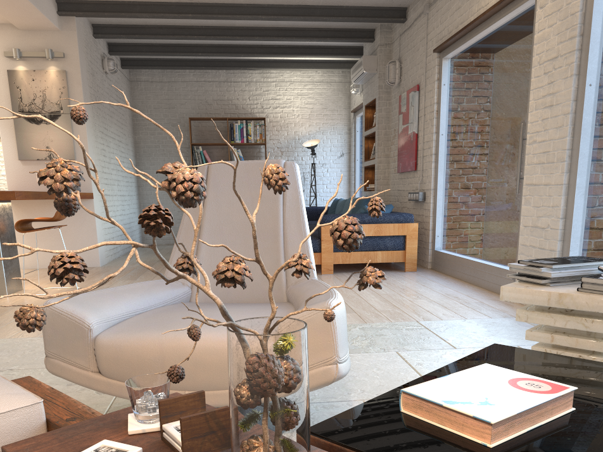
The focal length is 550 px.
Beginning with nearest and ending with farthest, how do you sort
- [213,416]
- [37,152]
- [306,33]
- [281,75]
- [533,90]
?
[213,416] < [533,90] < [37,152] < [306,33] < [281,75]

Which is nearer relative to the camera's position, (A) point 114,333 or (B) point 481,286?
(A) point 114,333

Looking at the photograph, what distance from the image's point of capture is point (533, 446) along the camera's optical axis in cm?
105

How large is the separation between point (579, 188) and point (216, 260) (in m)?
2.56

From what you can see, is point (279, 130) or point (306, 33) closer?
point (306, 33)

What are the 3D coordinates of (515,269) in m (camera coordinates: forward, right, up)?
(2.20, 0.85, -0.17)

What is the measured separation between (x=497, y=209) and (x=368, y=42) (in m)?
4.41

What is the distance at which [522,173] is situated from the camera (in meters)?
4.50

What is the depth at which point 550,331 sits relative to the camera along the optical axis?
207 cm

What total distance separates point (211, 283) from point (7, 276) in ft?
11.6

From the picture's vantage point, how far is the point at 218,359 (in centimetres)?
166

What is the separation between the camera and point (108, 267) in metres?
7.00

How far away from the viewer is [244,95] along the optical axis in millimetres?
10478

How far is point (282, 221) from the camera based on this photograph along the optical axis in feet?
7.75

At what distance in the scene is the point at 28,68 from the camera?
6.90m

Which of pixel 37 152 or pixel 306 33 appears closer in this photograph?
pixel 37 152

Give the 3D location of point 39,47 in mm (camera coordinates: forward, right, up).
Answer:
(6901, -3038, 2032)

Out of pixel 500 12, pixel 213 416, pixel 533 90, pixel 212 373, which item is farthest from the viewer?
pixel 500 12

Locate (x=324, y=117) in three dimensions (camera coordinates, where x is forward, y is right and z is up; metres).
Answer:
(10.66, 0.42, 1.95)

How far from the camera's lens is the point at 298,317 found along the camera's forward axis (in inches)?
64.3

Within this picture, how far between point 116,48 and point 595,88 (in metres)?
6.98

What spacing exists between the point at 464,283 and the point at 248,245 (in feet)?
11.4

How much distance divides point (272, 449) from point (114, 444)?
40cm
